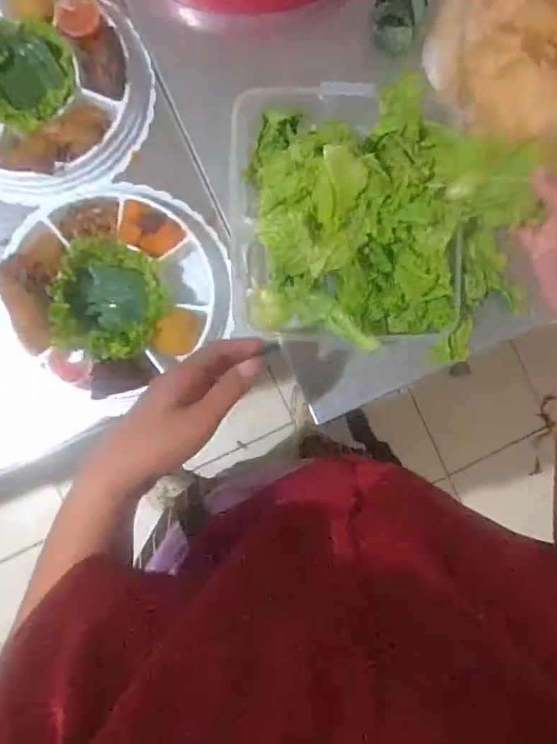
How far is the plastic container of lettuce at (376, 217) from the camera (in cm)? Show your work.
Edge pixels: (252, 209), (539, 209)
Real size ≈ 26.2 cm
Size in the image = 539 - 252 = 287 px
Focal length ≈ 530 px
Depth = focal length * real size / size in the image = 530 * 26.2 / 287 = 48.4 cm
